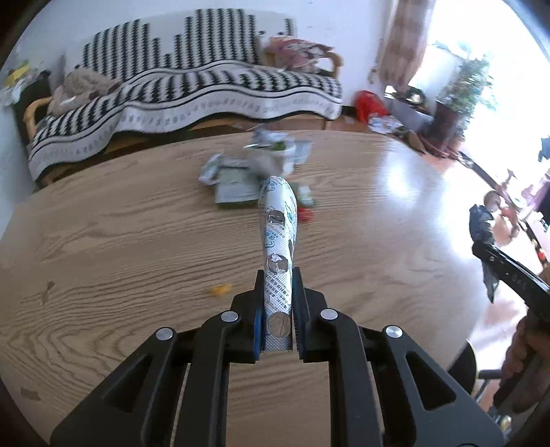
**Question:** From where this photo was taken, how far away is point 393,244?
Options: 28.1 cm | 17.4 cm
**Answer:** 28.1 cm

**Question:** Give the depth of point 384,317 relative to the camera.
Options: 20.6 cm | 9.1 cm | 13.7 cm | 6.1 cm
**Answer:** 20.6 cm

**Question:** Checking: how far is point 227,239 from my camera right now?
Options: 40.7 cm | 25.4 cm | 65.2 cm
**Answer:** 25.4 cm

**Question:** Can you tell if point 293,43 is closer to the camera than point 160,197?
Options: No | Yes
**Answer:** No

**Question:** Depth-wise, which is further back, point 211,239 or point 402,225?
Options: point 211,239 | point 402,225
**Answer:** point 402,225

